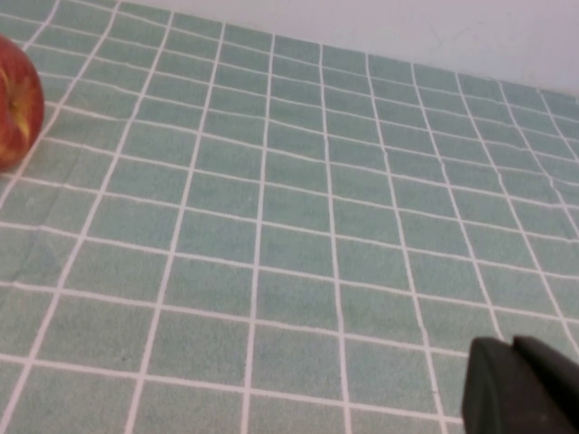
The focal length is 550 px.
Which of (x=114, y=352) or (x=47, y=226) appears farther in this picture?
(x=47, y=226)

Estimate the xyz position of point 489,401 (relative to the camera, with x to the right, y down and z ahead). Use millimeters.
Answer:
(34, 31, 95)

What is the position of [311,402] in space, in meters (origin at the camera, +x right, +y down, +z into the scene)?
(0.010, 0.087, 0.261)

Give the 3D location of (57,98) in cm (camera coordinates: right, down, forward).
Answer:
(-15.6, -8.0, 37.5)

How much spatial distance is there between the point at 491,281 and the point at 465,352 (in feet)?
0.211

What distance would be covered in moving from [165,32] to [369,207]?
0.788 ft

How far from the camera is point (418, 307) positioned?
12.61 inches

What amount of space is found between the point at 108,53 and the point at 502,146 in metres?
0.331

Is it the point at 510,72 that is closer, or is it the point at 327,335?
the point at 327,335

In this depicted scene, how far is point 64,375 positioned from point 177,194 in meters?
0.131

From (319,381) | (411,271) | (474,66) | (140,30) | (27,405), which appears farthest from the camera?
(474,66)

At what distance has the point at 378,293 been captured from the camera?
32.0cm

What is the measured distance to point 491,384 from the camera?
9.5cm

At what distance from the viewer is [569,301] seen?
357mm

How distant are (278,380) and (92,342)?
0.088 m

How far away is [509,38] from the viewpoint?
21.23 inches

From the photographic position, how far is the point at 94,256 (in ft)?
0.949

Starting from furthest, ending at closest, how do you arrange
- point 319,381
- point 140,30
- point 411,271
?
point 140,30, point 411,271, point 319,381

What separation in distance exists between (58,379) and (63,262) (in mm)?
66

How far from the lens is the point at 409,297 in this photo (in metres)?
0.325

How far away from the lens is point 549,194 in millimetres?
441

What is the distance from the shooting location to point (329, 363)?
278 millimetres

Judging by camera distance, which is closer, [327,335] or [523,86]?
[327,335]
